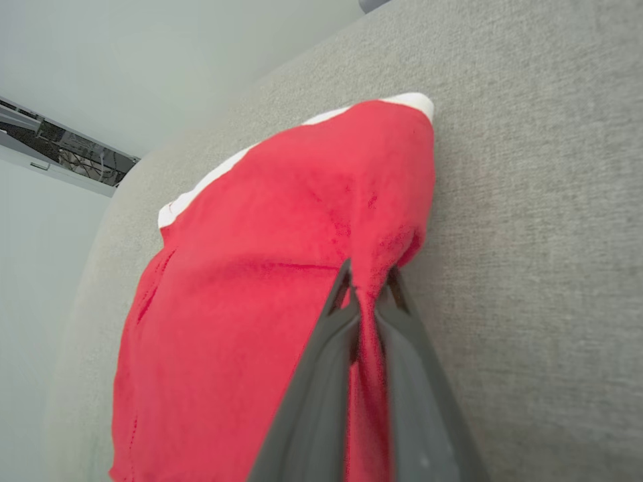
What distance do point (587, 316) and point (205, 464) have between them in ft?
0.509

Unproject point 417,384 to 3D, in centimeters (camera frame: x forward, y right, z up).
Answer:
(6.1, 1.8, -2.7)

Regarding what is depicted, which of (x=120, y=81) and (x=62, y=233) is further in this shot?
(x=62, y=233)

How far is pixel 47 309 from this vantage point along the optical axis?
34.58 inches

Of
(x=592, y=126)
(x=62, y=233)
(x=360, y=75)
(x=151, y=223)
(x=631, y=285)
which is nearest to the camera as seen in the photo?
(x=631, y=285)

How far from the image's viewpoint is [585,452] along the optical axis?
80mm

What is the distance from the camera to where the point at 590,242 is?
9.4 cm

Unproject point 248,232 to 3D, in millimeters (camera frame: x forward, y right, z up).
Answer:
(157, -34, 4)

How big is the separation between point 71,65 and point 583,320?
103.9 centimetres

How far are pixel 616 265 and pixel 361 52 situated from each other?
0.652 ft

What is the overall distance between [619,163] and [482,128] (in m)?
0.052

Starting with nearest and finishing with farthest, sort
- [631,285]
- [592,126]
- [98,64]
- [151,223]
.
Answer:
[631,285], [592,126], [151,223], [98,64]

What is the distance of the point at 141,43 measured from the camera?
685mm

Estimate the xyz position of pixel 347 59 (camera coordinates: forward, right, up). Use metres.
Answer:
(0.230, 0.019, 0.128)

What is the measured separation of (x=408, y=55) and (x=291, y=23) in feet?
1.600

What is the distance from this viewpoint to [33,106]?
970 millimetres

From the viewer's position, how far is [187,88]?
79.5 cm

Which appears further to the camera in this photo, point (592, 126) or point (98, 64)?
point (98, 64)

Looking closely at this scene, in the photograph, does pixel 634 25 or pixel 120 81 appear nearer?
pixel 634 25

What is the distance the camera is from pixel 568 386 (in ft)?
0.286

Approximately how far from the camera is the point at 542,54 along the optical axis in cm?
12.7

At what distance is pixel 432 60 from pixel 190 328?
0.600 feet

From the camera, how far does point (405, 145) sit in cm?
11.2
